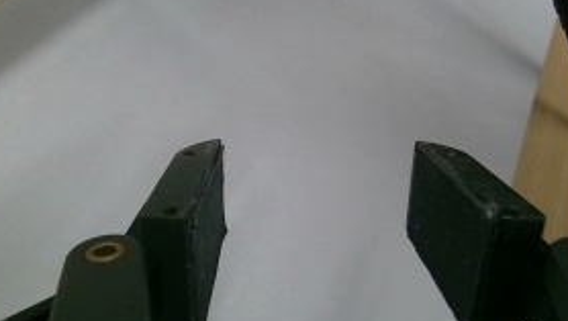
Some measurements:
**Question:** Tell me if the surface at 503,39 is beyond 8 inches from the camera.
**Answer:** yes

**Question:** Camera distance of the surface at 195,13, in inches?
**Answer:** 8.2 inches

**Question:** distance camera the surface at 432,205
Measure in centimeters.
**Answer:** 9.6 centimeters

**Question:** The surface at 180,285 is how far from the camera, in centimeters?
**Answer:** 7.6 centimeters

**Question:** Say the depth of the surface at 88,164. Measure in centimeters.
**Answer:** 15.5 centimeters

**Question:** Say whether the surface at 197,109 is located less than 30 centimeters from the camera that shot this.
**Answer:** yes

